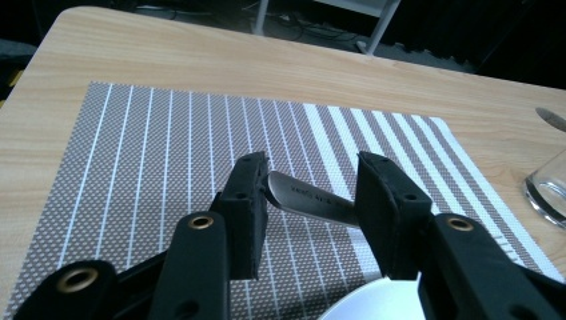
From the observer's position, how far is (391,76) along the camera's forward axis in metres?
0.323

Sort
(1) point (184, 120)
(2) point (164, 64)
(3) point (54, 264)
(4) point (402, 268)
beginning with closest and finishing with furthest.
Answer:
(4) point (402, 268)
(3) point (54, 264)
(1) point (184, 120)
(2) point (164, 64)

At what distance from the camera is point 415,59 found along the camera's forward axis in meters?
2.069

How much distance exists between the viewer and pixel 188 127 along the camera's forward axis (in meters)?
0.190

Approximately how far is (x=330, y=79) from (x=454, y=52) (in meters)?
2.462

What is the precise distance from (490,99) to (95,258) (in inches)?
17.03

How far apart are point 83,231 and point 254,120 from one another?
123 mm

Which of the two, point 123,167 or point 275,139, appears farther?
point 275,139

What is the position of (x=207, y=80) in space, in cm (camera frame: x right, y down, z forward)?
(-6.0, -6.3, 22.6)

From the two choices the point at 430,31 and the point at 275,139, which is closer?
the point at 275,139

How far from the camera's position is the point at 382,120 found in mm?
258

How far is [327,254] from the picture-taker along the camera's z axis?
158 mm

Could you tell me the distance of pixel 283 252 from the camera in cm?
15.1

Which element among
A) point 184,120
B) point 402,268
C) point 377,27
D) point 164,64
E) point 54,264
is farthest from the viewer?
point 377,27

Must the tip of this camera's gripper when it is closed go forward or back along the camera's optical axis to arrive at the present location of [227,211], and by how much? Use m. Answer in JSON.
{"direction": "back", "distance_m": 0.040}

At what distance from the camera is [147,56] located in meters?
0.225

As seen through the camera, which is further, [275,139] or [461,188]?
[461,188]

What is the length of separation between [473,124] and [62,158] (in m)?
0.354

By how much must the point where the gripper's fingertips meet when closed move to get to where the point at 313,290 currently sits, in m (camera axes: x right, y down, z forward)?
(0.005, 0.056, 0.029)

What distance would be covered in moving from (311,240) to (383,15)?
1854 mm

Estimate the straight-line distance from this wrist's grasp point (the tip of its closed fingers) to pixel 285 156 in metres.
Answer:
0.084

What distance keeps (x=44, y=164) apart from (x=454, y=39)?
8.508ft

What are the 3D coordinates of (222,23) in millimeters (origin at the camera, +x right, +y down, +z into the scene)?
(-335, -748, 1564)

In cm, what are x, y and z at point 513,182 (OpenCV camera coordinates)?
(20.3, 1.9, 25.5)

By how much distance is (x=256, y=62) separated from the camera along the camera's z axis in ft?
0.865

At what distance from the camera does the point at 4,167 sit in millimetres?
140

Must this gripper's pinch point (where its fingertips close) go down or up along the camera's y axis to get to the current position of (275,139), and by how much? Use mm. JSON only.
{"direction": "up", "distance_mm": 23}
